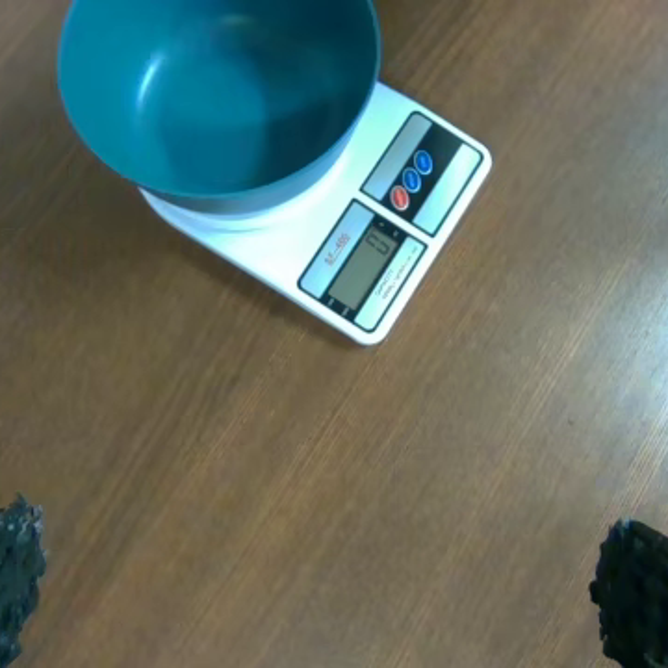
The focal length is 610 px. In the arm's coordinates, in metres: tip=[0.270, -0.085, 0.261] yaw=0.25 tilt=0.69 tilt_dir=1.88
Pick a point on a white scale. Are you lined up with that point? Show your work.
White scale: at (342, 247)
Going straight down, the gripper lands at: (350, 496)
Offset right in the picture ≈ -0.005 m
Offset up in the picture ≈ 0.149 m
Picture right, in the arm's axes = (cos(yaw), sin(yaw)) = (cos(0.25), sin(0.25)) = (0.969, 0.247)
Picture up, in the arm's axes = (-sin(yaw), cos(yaw)) = (-0.247, 0.969)
Move = offset right · picture right + offset up · picture up = -0.005 · (0.969, 0.247) + 0.149 · (-0.247, 0.969) = (-0.042, 0.143) m
New position = tip + move = (0.270, -0.085) + (-0.042, 0.143) = (0.228, 0.058) m
Distance to move = √((-0.042)² + 0.143²) = 0.149 m
Lined up (within 0.02 m)? 0.149 ≥ 0.02, so no
